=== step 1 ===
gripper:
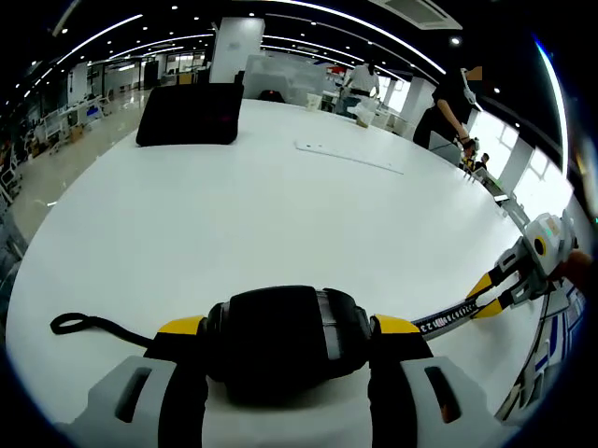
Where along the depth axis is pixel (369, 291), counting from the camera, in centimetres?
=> Pixel (369, 291) sits about 18.7 cm away.
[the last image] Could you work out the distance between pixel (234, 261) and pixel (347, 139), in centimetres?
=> Roughly 54.0 cm in a straight line.
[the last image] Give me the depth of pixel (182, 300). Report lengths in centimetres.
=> 14.2 cm.
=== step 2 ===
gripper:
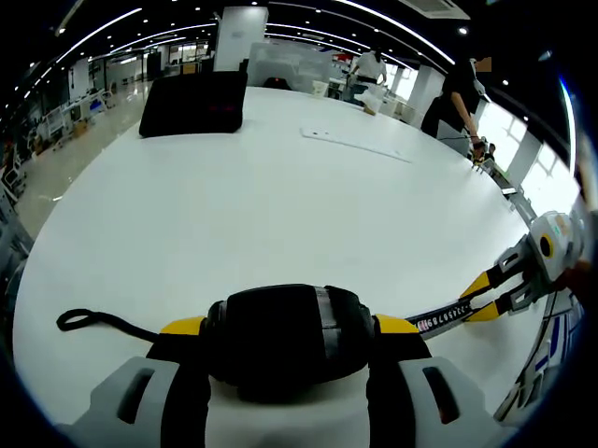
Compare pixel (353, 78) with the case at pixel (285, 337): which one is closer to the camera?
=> The case at pixel (285, 337) is in front.
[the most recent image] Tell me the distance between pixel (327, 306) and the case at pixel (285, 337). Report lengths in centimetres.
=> Just about 2.1 cm.
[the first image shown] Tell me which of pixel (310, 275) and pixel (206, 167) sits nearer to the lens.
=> That would be pixel (310, 275).
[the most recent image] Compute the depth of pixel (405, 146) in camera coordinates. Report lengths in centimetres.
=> Around 55.5 cm.
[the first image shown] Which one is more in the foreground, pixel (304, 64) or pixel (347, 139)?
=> Pixel (347, 139) is the nearer one.
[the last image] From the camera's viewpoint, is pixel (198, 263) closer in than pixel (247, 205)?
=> Yes
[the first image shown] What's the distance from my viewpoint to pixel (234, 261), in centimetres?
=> Estimated at 18.2 cm.
